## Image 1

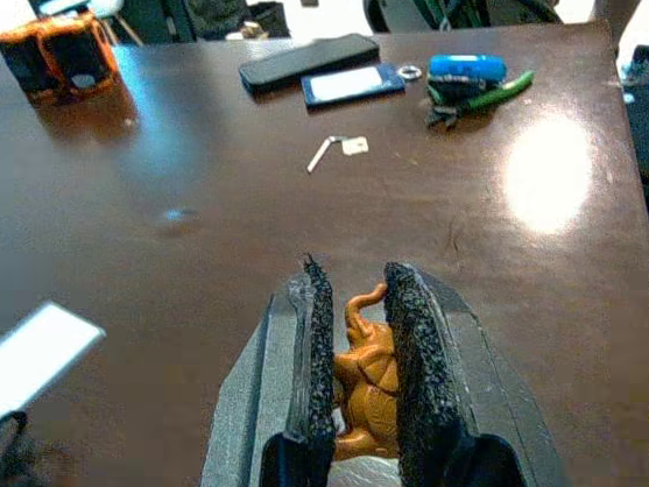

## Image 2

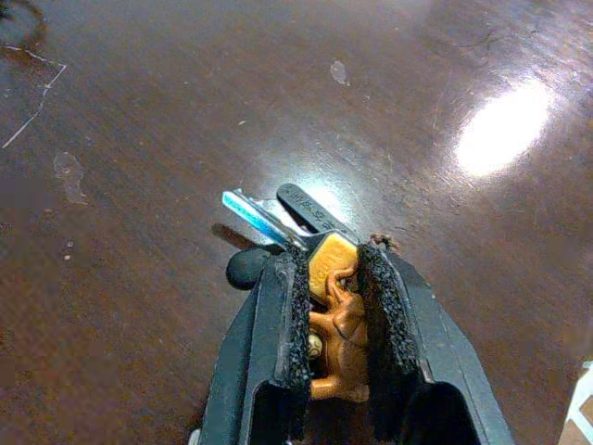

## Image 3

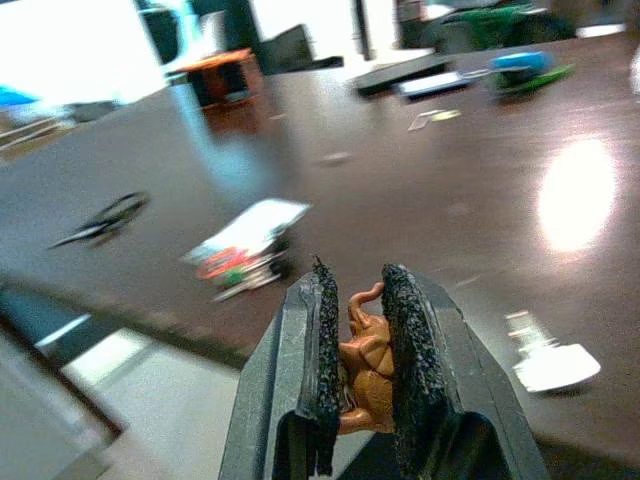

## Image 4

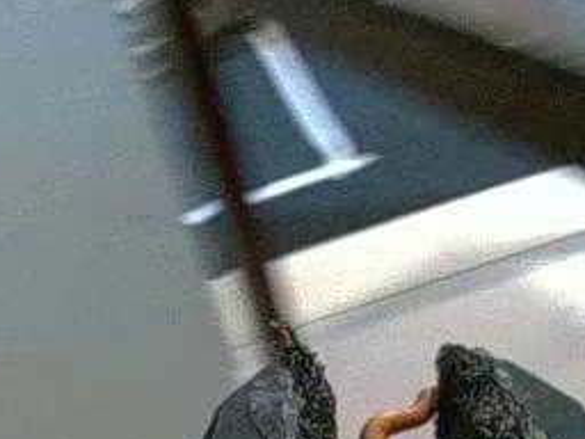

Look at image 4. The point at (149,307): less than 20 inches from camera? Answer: No
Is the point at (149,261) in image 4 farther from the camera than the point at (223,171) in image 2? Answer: Yes
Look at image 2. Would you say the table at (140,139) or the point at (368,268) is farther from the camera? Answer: The table at (140,139)
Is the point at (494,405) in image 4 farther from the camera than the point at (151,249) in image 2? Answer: No
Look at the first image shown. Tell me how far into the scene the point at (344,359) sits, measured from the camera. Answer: 3.9 inches
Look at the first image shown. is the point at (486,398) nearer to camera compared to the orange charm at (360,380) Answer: Yes
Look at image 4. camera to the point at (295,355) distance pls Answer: 3.9 inches
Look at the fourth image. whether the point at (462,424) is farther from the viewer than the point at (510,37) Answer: No
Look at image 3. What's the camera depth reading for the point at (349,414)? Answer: 3.5 inches
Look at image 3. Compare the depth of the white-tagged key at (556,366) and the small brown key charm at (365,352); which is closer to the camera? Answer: The small brown key charm
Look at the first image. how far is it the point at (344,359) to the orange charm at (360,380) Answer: 0.2 inches
